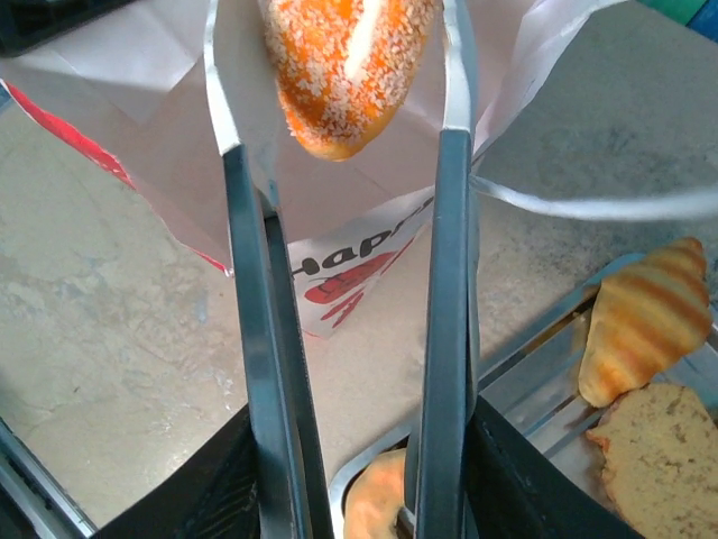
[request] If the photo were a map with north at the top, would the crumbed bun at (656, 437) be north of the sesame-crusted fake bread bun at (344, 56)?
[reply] no
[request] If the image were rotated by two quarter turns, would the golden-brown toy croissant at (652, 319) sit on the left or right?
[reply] left
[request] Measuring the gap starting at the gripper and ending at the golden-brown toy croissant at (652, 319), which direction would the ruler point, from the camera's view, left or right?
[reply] right
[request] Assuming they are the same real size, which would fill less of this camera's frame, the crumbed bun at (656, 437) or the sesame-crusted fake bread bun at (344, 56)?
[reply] the crumbed bun
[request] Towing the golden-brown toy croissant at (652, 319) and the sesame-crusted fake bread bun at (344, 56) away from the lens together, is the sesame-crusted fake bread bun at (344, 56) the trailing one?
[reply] yes
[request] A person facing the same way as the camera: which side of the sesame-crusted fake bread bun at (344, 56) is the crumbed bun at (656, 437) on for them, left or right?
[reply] right
